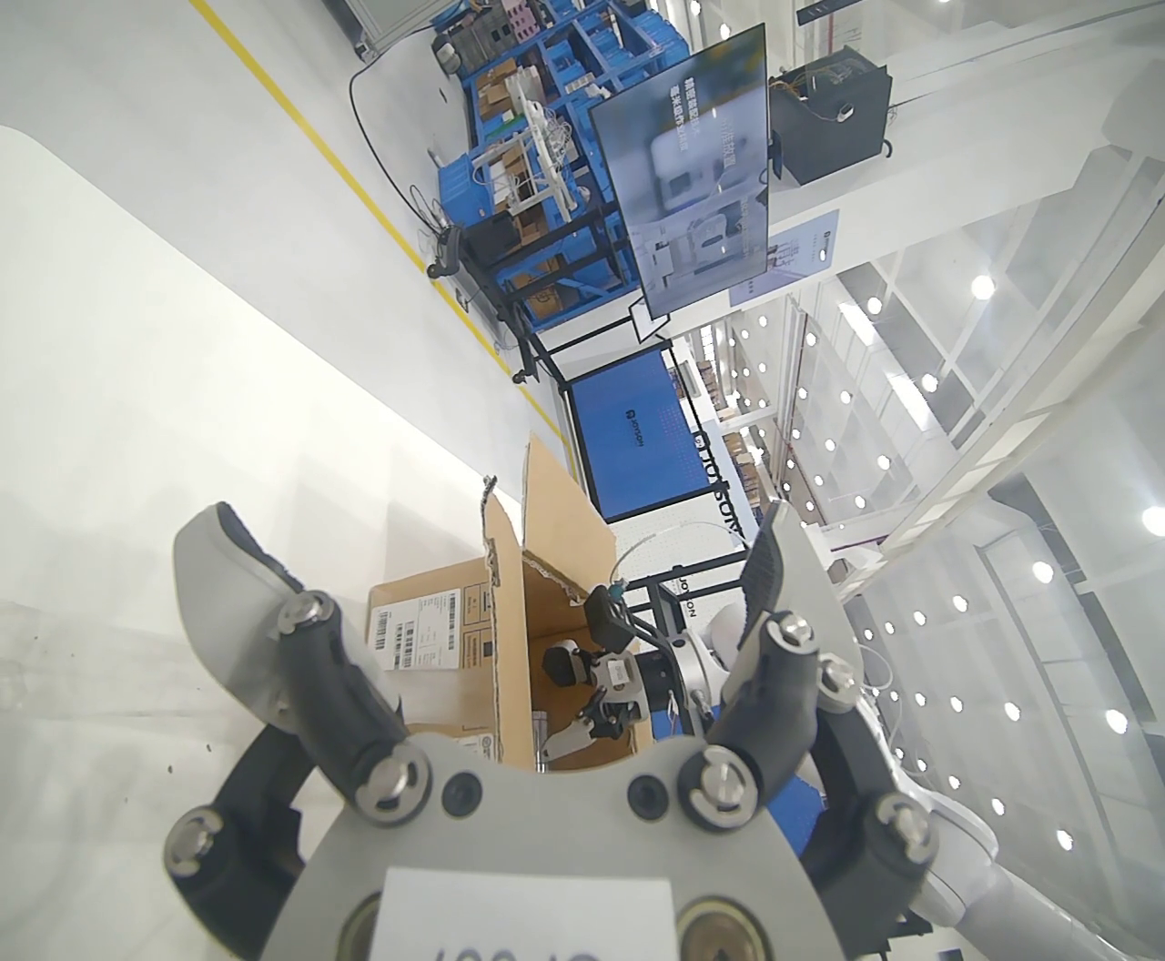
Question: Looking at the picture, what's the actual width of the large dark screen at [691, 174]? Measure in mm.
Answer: 814 mm

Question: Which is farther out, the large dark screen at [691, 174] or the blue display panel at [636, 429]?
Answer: the blue display panel

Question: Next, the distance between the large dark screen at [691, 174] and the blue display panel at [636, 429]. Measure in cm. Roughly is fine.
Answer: 195 cm

